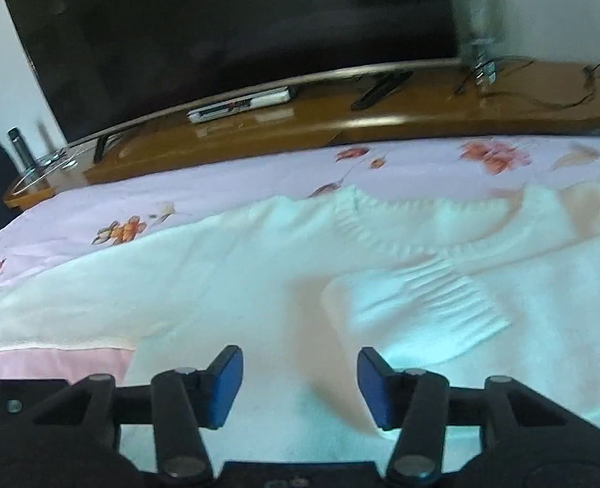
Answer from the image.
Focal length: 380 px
Please compare pixel (287,274) and the point seen at (259,180) and say which is nearer to the camera. Between pixel (287,274) and the point seen at (259,180), the one more in the foreground is pixel (287,274).
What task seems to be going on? Folding a sweater.
What's the z-distance of the dark television seen at (233,8) from the camera in centimeters? The dark television seen at (233,8) appears at a camera distance of 75 centimetres.
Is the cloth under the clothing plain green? No, it is a pale lilac or pinkish cloth with a floral pattern.
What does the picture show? A black gripper is over a pale knit sweater laid on a floral cloth, with a dark television on a wooden stand behind it.
Work out how far the cream knit sweater seen at (217,274) is from the camera's viewpoint. I need it in centimeters. The cream knit sweater seen at (217,274) sits 30 centimetres from the camera.
